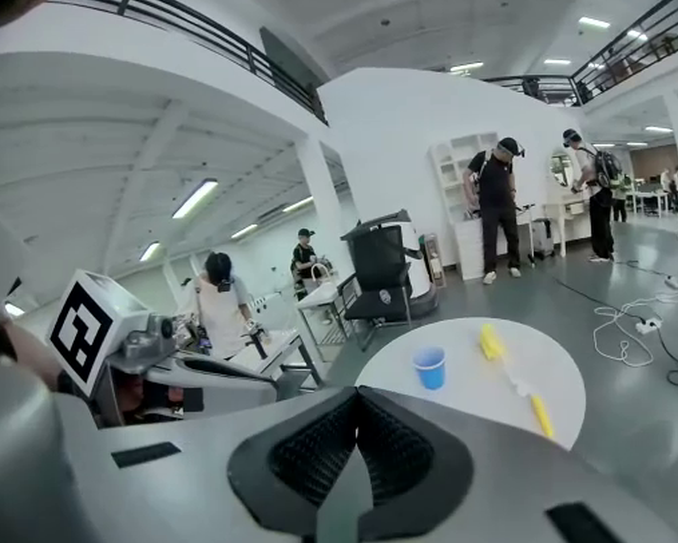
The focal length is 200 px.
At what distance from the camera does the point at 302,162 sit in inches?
95.25

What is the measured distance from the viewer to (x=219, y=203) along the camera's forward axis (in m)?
3.68

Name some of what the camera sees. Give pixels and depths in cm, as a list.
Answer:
- brush (511, 372): 29.4 cm
- cup (429, 367): 33.0 cm

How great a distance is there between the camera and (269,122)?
1.81 metres

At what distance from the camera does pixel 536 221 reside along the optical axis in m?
1.97

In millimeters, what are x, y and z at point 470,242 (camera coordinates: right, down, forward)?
(1628, -387, 2215)

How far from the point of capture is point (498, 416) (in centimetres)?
23.0

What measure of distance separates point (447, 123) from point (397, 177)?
1069 millimetres

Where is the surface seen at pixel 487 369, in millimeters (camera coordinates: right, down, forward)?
(316, 208, 334)

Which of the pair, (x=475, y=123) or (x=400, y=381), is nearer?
(x=400, y=381)

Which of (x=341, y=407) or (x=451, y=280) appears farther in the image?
(x=451, y=280)

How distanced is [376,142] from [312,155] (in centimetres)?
108.4

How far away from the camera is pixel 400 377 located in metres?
0.43

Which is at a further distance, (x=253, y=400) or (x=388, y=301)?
(x=388, y=301)

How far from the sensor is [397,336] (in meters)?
1.74

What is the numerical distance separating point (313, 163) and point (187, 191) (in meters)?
2.13

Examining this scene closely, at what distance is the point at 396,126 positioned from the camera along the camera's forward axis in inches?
100.87

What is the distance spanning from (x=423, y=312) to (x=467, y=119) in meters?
2.75
